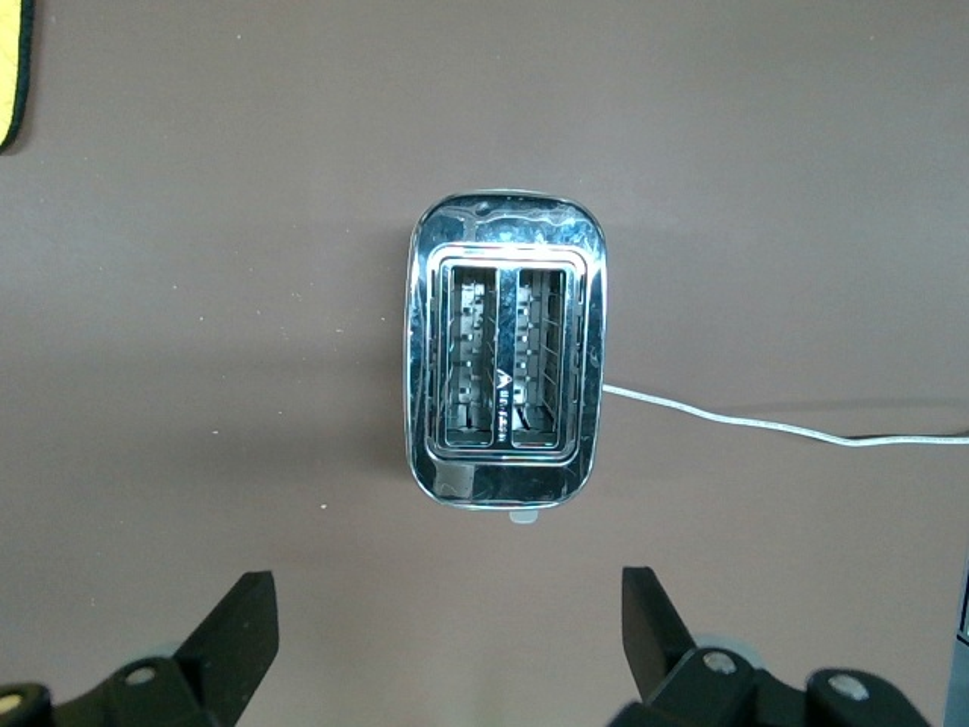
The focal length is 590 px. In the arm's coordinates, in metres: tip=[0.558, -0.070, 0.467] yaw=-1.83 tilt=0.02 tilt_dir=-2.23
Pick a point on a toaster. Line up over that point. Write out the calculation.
Toaster: at (506, 368)
Where the gripper would land: (463, 377)
Error right in the picture ≈ 0.034 m
Error up in the picture ≈ 0.021 m
Picture right, in the arm's axes = (cos(yaw), sin(yaw)) = (cos(-1.83), sin(-1.83)) = (-0.256, -0.967)
Picture up, in the arm's axes = (-sin(yaw), cos(yaw)) = (0.967, -0.256)
Move = error right × picture right + error up × picture up = 0.034 × (-0.256, -0.967) + 0.021 × (0.967, -0.256) = (0.012, -0.038) m
Target = tip + move = (0.558, -0.070) + (0.012, -0.038) = (0.570, -0.108) m
Distance to move = √(0.012² + (-0.038)²) = 0.040 m
Already lined up (within 0.02 m)? 0.040 ≥ 0.02, so no
